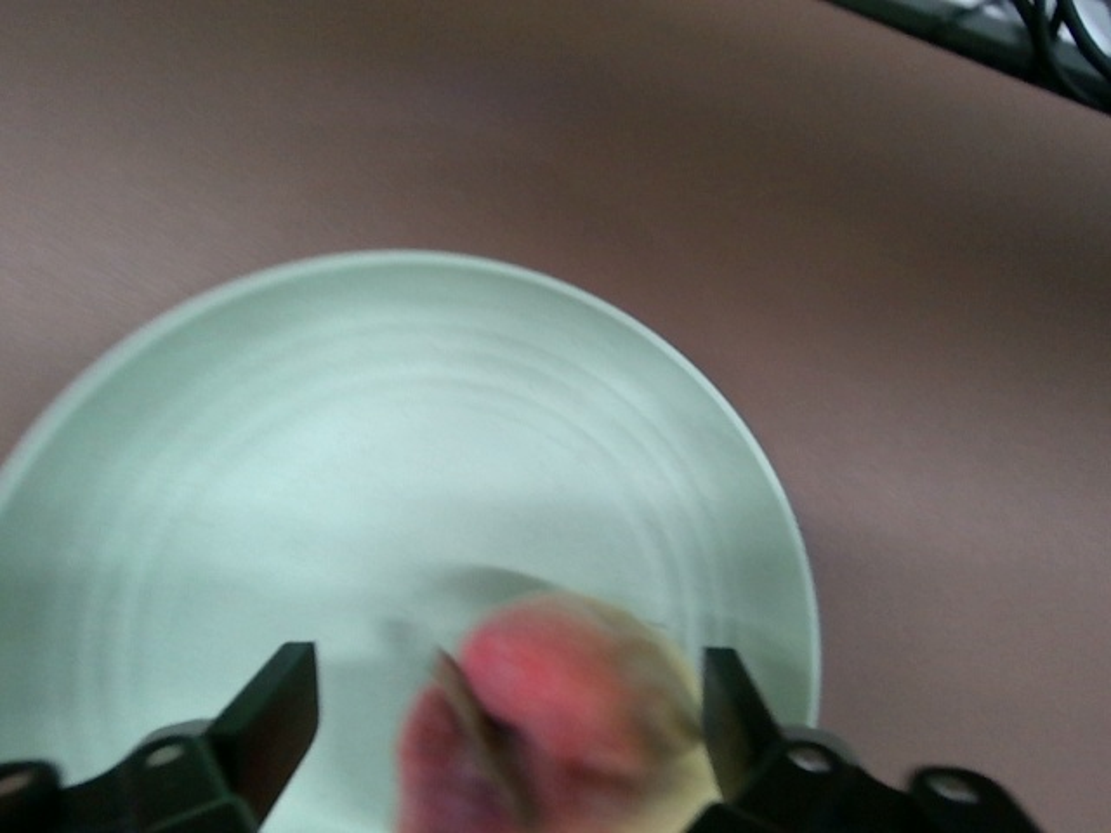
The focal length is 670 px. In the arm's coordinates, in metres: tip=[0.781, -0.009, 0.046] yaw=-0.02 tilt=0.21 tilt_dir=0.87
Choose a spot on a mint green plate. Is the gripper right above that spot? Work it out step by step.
Mint green plate: pixel (349, 452)
Spot straight below the gripper: (515, 662)
Gap right in the picture: about -0.045 m
Gap up in the picture: about 0.052 m
Picture right, in the arm's axes = (cos(yaw), sin(yaw)) = (cos(-0.02), sin(-0.02)) = (1.000, -0.020)
Picture up, in the arm's axes = (-sin(yaw), cos(yaw)) = (0.020, 1.000)
Move = gap right * picture right + gap up * picture up = -0.045 * (1.000, -0.020) + 0.052 * (0.020, 1.000) = (-0.044, 0.053) m
New position = tip + move = (0.781, -0.009) + (-0.044, 0.053) = (0.737, 0.044) m
Distance to move = sqrt((-0.044)^2 + 0.053^2) = 0.069 m
Lined up (within 0.02 m)? 0.069 >= 0.02, so no
